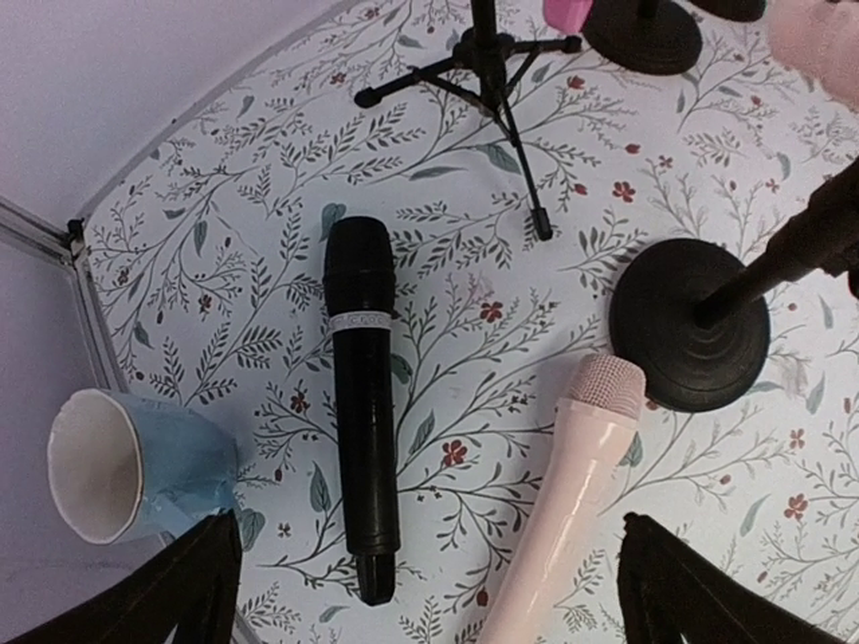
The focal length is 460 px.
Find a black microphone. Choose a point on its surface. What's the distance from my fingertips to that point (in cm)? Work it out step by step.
Where the fingertips would meet: pixel (427, 547), depth ≈ 9.4 cm
Black microphone: pixel (363, 417), depth ≈ 25.1 cm
Forward = object depth - fingertip depth = 25.1 - 9.4 = 15.7 cm
Right of the fingertips ≈ -3.5 cm
Down from the fingertips ≈ 0.5 cm
Distance = √(forward² + right² + down²) = √(15.7² + (-3.5)² + 0.5²) = 16.1 cm
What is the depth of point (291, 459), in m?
0.283
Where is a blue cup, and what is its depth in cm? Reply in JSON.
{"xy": [128, 470], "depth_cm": 23.5}
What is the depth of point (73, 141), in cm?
34.1
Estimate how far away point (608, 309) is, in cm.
27.3
